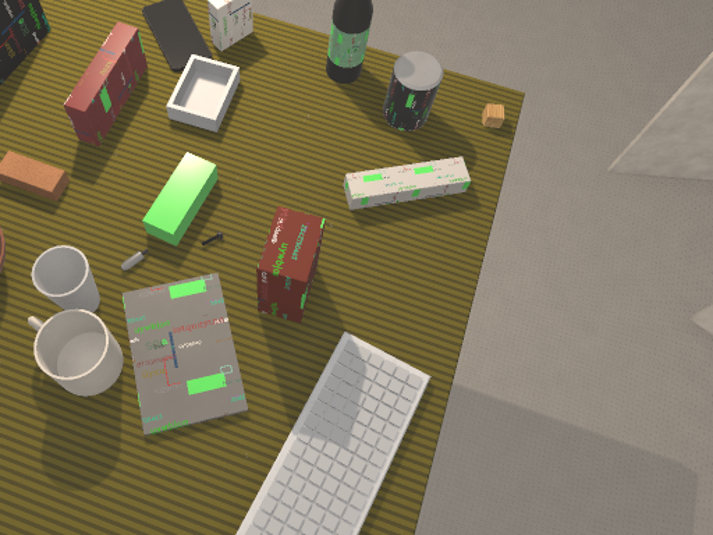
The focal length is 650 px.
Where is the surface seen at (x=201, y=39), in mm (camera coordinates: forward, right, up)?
(1077, -264, 387)

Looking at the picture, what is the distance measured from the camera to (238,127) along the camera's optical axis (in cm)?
102.6

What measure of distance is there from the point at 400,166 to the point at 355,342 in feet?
0.922

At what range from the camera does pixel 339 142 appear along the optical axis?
103.8cm

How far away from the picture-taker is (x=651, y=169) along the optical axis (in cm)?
216.5

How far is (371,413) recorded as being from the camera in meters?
0.860

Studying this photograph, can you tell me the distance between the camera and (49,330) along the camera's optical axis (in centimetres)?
78.7

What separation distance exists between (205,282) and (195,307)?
40mm

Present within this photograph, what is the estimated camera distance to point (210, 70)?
1048 millimetres

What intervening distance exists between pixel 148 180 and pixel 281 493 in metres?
0.499

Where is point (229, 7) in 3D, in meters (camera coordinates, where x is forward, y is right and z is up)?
(1.013, -0.203, 0.414)

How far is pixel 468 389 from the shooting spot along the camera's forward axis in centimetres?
183.6

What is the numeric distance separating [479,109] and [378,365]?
1.578 ft

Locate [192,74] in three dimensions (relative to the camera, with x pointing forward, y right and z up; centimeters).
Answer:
(104.7, -27.0, 31.9)

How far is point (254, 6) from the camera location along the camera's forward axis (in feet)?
7.532

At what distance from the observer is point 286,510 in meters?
0.795
